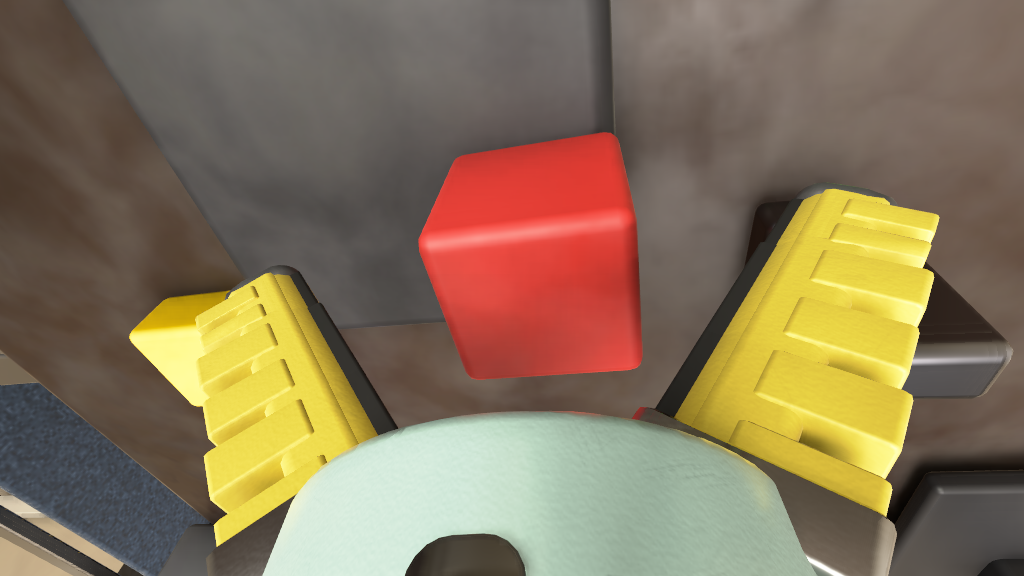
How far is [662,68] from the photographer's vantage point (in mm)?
141

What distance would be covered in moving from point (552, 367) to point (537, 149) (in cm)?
6.1

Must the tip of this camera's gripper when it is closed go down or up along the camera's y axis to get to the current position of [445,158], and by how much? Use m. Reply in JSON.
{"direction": "up", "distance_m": 0.038}

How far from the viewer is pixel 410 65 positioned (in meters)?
0.129

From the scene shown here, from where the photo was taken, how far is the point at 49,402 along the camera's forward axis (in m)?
0.854

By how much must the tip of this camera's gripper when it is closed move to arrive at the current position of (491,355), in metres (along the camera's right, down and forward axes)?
(-0.011, 0.021, 0.008)

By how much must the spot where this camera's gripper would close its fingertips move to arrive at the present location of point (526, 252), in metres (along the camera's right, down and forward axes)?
(-0.003, -0.005, -0.014)

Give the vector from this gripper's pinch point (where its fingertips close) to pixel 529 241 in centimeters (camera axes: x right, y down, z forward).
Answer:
(-0.2, -0.8, -1.6)

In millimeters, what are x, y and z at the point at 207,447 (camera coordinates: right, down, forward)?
(-197, 103, 304)

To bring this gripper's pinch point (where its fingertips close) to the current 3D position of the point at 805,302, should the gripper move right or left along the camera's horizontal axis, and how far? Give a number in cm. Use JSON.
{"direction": "right", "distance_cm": 3.9}

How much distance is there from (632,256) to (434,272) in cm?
4.5

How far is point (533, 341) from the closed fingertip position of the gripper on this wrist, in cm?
1.7

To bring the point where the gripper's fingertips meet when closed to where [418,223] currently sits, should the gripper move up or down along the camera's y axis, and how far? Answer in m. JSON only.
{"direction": "up", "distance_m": 0.020}

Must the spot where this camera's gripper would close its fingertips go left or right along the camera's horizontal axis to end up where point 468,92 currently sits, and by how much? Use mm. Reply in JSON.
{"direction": "left", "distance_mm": 18}

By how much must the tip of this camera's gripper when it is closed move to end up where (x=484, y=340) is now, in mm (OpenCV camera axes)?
(-13, 16, 5)

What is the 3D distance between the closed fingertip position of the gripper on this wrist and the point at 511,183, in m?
0.025

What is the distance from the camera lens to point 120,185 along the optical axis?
18.4cm

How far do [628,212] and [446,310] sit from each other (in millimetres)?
50

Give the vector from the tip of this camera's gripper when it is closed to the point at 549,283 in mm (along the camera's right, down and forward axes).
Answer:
(3, 1, -9)

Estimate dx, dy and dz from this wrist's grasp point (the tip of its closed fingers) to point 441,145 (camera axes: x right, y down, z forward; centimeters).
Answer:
(-2.7, -4.1, 2.5)
